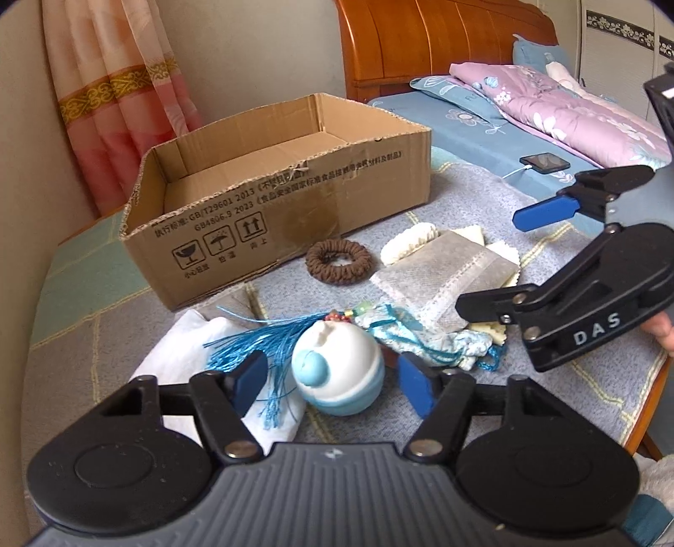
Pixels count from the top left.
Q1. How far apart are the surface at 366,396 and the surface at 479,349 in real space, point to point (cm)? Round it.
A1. 7 cm

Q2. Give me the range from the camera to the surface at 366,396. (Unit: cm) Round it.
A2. It's about 14 cm away.

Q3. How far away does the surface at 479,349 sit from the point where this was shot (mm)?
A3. About 158 mm.

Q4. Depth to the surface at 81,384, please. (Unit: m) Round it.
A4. I'd estimate 0.18 m.

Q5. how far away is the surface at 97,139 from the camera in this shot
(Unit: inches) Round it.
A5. It's about 20 in away.

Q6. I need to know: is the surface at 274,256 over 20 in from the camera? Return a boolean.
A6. false

